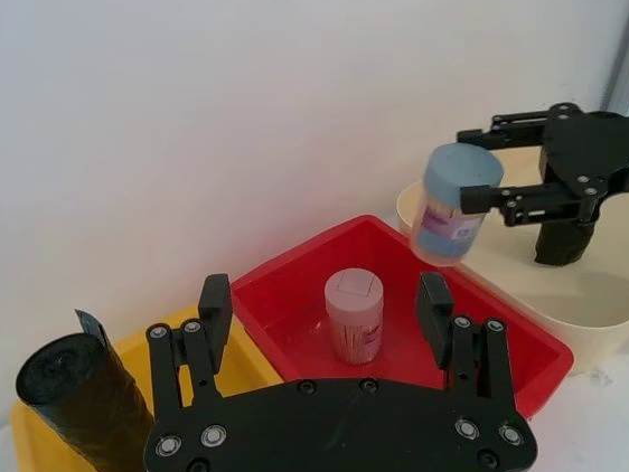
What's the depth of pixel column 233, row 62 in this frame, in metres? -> 0.372 m
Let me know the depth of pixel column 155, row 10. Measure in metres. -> 0.321 m
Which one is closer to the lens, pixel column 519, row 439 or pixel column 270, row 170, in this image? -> Pixel column 519, row 439
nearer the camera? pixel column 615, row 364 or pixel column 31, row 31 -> Pixel column 31, row 31
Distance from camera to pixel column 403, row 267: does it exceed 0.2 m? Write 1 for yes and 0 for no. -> 1
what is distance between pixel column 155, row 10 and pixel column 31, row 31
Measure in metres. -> 0.082 m
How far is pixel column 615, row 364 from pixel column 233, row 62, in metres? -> 0.436 m
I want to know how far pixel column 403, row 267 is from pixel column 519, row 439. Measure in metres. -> 0.355 m
